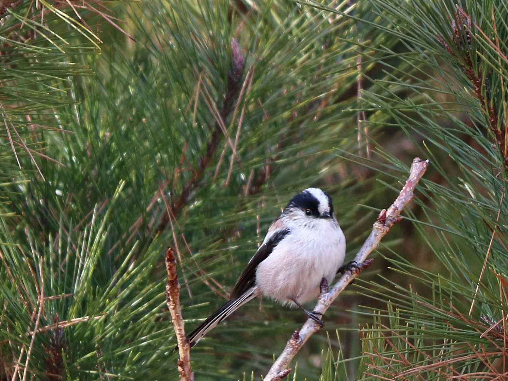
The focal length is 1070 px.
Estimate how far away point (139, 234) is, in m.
0.454
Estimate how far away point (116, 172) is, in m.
0.456
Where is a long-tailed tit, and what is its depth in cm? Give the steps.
Location: (290, 260)
Edges: (193, 344), (332, 205)
Apparent span = sqrt((332 - 193)^2 + (344 - 205)^2) = 197 px
Physical span ≈ 10.0 cm
Depth = focal length * physical span / apparent span = 1070 * 10.0 / 197 = 54.3 cm
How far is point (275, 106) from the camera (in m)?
0.470
